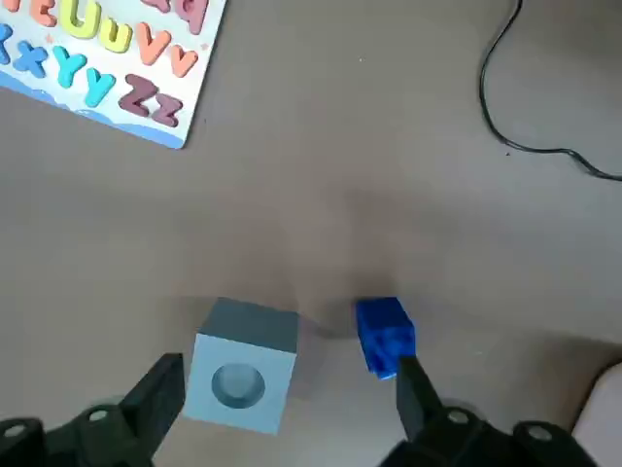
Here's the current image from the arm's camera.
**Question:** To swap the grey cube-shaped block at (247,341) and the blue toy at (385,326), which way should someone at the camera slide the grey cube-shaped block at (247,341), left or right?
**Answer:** right

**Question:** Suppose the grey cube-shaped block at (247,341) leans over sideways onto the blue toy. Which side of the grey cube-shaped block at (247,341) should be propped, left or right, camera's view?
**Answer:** right

